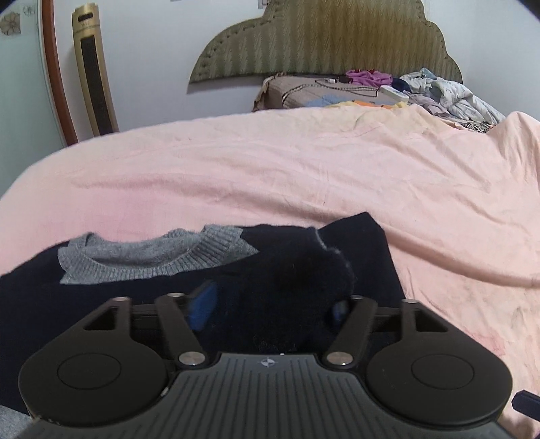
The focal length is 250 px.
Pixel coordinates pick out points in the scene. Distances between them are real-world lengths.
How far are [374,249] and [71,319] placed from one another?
25.1 centimetres

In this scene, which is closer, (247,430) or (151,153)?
(247,430)

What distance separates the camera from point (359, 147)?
0.390 metres

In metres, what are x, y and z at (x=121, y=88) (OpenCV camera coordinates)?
(-0.745, -0.706, 0.996)

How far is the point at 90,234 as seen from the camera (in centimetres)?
23.1

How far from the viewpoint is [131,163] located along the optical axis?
361 mm

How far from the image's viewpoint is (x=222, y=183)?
0.288 meters

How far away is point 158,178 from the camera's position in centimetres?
30.4

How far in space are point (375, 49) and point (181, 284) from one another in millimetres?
1611

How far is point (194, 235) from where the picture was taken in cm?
20.6

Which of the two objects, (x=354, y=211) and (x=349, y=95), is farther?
(x=349, y=95)

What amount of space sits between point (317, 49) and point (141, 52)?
910 mm

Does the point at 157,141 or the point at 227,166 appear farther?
the point at 157,141

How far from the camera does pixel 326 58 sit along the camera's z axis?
3.709ft

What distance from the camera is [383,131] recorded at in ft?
1.358

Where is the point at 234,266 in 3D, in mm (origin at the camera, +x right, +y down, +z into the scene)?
(-23, 30, 183)

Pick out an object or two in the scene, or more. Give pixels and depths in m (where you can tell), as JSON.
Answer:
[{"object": "padded olive headboard", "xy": [321, 37], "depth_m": 1.043}, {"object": "grey ribbed collar", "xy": [152, 257], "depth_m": 0.204}, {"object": "navy sleeve", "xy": [297, 287]}, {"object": "white remote", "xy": [393, 92], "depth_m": 0.909}, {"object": "pink bedsheet", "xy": [304, 169], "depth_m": 0.330}, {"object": "patterned pillow", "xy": [304, 93], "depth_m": 0.854}]

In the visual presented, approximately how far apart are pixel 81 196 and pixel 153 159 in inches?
5.19
